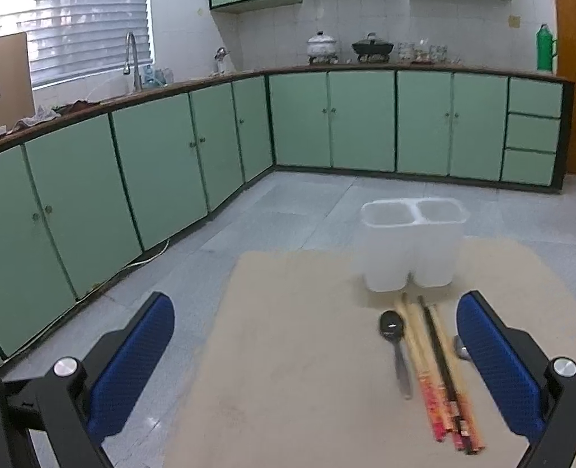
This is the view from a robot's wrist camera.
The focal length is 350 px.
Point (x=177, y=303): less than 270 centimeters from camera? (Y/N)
Y
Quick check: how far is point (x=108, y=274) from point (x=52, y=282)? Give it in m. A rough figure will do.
approximately 0.29 meters
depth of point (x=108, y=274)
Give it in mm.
approximately 1351 millimeters
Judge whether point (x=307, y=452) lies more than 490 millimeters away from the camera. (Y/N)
N
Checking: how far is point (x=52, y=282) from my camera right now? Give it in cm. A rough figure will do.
approximately 109 centimeters
